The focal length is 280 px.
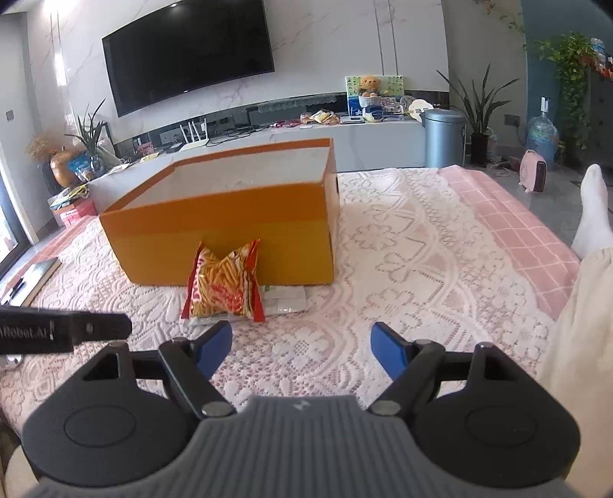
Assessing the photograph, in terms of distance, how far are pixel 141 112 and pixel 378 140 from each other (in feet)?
5.49

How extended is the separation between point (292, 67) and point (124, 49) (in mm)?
1200

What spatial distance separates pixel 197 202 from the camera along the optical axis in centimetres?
26.6

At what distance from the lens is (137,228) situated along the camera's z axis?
29.7 centimetres

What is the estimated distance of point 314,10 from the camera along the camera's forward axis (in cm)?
128.9

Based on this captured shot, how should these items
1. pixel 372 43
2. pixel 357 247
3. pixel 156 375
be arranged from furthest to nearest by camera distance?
pixel 372 43 > pixel 357 247 > pixel 156 375

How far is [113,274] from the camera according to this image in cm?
39.6

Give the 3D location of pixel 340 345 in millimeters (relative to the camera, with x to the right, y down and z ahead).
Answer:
(34, 79, 250)

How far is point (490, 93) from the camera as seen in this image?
1.39m

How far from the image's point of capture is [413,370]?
0.244 ft

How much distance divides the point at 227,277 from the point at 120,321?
0.12 metres

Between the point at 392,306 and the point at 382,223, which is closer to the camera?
the point at 392,306

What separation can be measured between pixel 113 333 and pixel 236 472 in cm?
14.1

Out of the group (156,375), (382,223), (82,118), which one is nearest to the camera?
(156,375)

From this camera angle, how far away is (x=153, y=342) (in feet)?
0.90

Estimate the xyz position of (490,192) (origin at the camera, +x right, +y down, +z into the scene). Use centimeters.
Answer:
(35.5, -12.4, 45.0)

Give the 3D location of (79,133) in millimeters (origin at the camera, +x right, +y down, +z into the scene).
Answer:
(-1806, -1010, 1628)

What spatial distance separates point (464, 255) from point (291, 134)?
1.48 metres

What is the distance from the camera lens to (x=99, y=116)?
1.62 m

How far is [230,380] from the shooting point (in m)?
0.23

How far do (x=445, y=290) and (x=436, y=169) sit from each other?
38.2 centimetres

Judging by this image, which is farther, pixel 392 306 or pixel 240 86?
pixel 240 86

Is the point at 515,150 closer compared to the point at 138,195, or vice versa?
the point at 138,195
